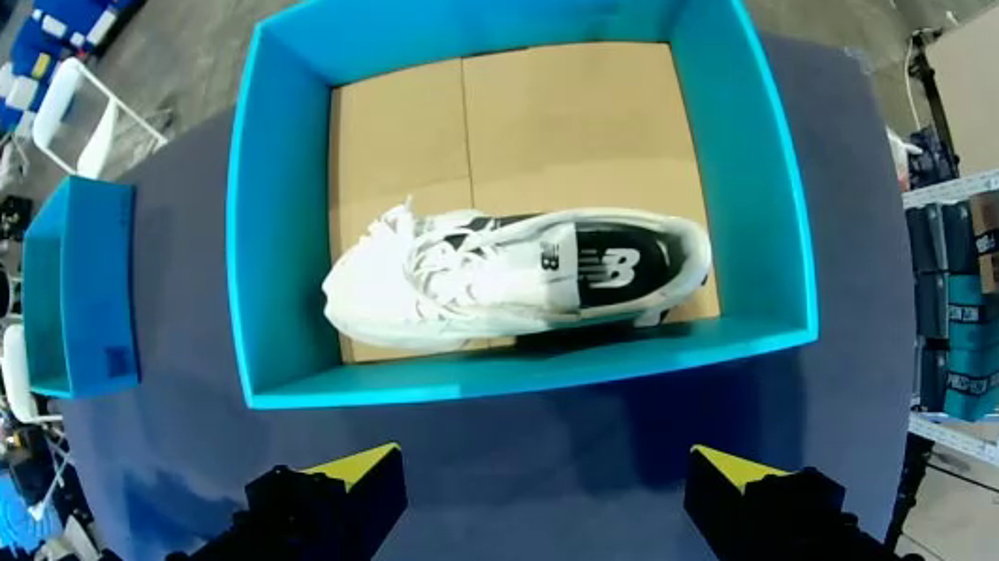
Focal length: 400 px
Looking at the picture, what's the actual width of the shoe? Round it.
7 centimeters

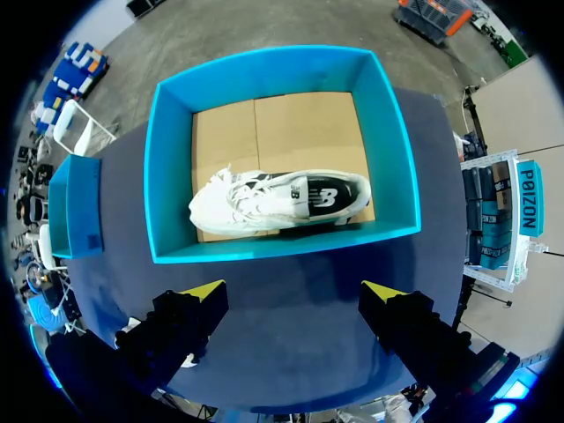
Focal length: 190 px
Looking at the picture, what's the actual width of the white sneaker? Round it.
7 centimeters

